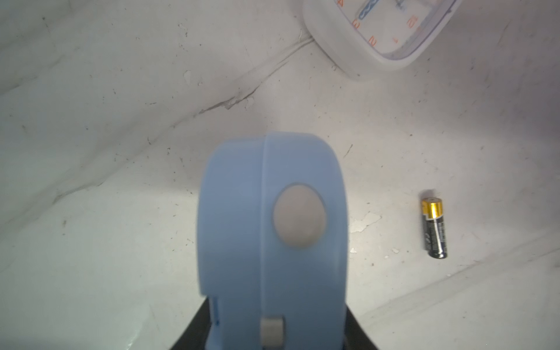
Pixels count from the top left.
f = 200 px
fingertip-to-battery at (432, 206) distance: 15 centimeters
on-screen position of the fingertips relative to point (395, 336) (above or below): Above
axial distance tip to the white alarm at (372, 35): 10 centimeters
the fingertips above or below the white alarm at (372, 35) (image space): Below
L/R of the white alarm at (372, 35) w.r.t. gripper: Right
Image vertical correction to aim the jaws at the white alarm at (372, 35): Up
